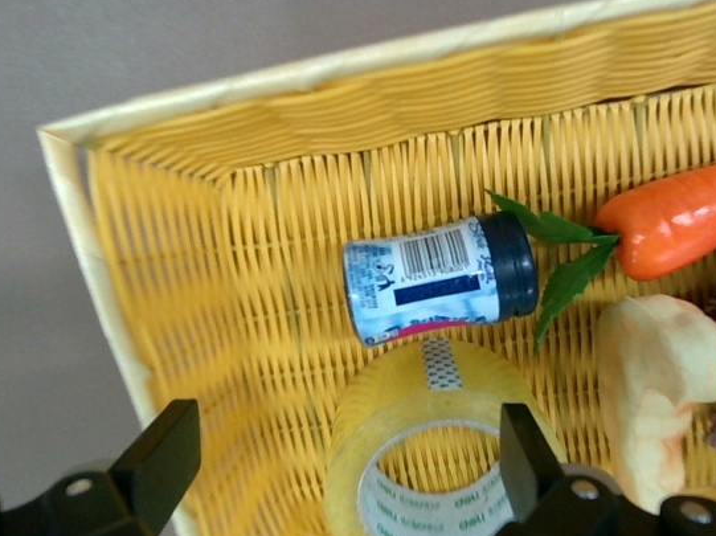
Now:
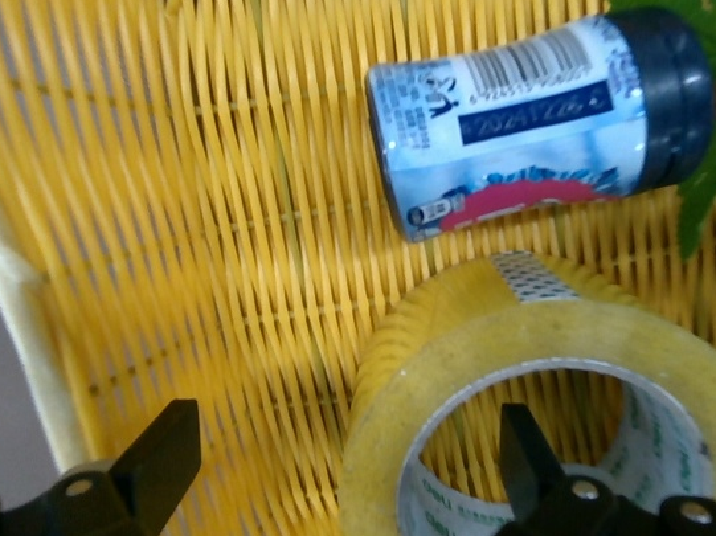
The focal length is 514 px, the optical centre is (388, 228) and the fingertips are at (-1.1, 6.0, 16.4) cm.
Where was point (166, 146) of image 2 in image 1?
[213, 272]
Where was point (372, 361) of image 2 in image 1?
[345, 411]
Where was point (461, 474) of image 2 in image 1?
[403, 474]
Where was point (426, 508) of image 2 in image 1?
[378, 498]
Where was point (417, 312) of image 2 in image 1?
[372, 384]
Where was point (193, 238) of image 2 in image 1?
[230, 327]
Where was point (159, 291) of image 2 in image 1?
[210, 366]
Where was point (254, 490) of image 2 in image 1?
[266, 484]
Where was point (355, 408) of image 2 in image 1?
[334, 438]
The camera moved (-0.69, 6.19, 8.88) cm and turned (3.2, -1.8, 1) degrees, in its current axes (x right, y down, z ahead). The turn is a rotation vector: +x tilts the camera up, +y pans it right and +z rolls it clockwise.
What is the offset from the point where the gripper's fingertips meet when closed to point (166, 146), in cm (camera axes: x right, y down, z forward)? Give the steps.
In image 1: (213, 272)
Lens distortion: small
Without the rotation = (213, 272) rotated by (-3.2, 1.8, -1) degrees = (231, 303)
Shift in y = 303 - 146 = 157 px
Pixels from centre = 303 - 228 = 75 px
Depth = (focal length * move down - pixels from centre * move ahead) / shift = (514 * 6.19 - 75 * 8.88) / 157 = (3181.66 - 666) / 157 = 2515.66 / 157 = 16.0 cm
Right of the camera = (x - centre x) * depth / focal length = (166 - 388) * 16.0 / 514 = -6.9 cm
Down from the camera = (y - centre y) * depth / focal length = (146 - 228) * 16.0 / 514 = -2.6 cm
From the fingertips = (right, down, depth) - fingertips = (-6.9, -2.6, 16.0) - (-1.1, 6.0, 16.4) = (-5.8, -8.6, -0.4) cm
Between the fingers? no
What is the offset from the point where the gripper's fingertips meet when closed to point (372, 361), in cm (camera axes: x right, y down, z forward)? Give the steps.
In image 1: (345, 411)
Lens distortion: small
Without the rotation = (345, 411) rotated by (-3.2, 1.8, -1) degrees = (364, 444)
Shift in y = 444 - 361 = 83 px
Pixels from centre = 444 - 228 = 216 px
Depth = (focal length * move down - pixels from centre * move ahead) / shift = (514 * 6.19 - 216 * 8.88) / 83 = (3181.66 - 1918.08) / 83 = 1263.58 / 83 = 15.2 cm
Right of the camera = (x - centre x) * depth / focal length = (372 - 388) * 15.2 / 514 = -0.5 cm
Down from the camera = (y - centre y) * depth / focal length = (361 - 228) * 15.2 / 514 = 3.9 cm
From the fingertips = (right, down, depth) - fingertips = (-0.5, 3.9, 15.2) - (-1.1, 6.0, 16.4) = (0.6, -2.1, -1.2) cm
Between the fingers? no
